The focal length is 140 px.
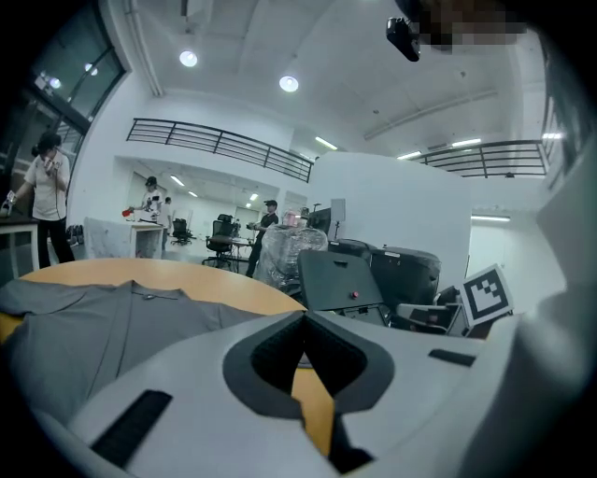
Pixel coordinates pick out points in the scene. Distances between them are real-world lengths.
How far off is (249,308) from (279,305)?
0.361 ft

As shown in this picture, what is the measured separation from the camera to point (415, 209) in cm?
154.2

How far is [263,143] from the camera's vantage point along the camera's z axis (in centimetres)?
383.5

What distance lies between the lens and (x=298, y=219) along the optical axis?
1.427 m

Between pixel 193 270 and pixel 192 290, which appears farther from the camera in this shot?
pixel 193 270

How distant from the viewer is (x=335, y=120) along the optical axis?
457.5cm

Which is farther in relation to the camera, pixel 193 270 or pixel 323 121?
pixel 323 121

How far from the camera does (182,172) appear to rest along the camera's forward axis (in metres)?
3.571

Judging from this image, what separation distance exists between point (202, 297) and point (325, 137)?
614.1cm

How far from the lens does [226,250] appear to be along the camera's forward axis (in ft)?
10.170

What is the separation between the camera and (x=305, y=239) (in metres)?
1.190

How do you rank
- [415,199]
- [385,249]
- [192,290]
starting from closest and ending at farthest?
[192,290] → [385,249] → [415,199]

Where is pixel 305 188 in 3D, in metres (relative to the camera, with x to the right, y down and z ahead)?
(0.240, -1.661, 4.444)

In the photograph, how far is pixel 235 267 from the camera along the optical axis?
10.291 feet

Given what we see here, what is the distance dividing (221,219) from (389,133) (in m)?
7.010

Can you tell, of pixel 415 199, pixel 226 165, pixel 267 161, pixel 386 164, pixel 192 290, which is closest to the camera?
pixel 192 290

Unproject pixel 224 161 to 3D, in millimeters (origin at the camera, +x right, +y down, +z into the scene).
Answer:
(-2054, -2174, 3401)

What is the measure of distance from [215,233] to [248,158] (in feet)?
8.007

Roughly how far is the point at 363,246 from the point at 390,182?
50.21 inches

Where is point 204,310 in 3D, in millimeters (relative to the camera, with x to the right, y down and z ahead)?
(-241, 182, 300)

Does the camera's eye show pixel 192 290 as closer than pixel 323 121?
Yes

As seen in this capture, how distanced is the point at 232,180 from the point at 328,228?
3.384 meters

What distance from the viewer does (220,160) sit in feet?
10.961
